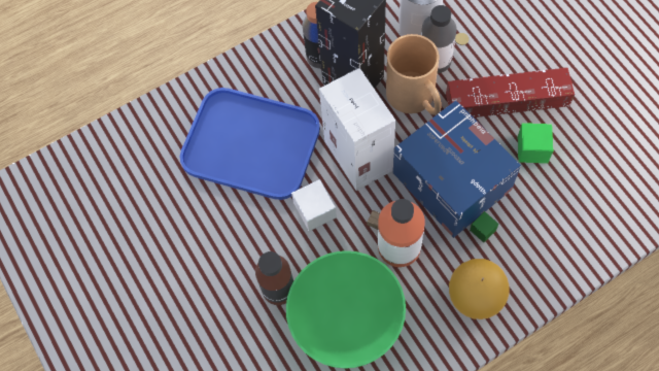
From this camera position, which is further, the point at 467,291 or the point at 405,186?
the point at 405,186

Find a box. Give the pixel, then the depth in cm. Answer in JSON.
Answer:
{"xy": [351, 31], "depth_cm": 119.4}

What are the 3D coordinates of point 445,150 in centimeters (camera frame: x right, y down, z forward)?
(16.4, -4.9, 124.3)

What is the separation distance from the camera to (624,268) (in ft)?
4.126

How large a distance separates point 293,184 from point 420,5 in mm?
330

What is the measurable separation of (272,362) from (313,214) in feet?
0.699

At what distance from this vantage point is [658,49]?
1.398 meters

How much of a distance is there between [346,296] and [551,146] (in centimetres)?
37.4

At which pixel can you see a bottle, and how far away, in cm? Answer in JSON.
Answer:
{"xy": [441, 34], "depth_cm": 130.6}

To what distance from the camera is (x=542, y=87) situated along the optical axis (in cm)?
133.5

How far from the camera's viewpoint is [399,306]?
120.8 centimetres

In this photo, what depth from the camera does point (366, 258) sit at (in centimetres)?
122.2

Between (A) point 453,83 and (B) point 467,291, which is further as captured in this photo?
(A) point 453,83

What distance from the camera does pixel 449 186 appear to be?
1222 mm

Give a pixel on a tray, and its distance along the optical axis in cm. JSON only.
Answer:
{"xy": [250, 143], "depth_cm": 135.9}

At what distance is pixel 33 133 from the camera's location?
237.7 centimetres

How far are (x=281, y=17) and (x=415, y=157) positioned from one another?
1349 mm

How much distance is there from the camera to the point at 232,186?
132.8 cm

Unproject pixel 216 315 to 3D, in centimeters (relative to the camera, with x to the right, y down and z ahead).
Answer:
(-15.9, 18.4, 125.8)
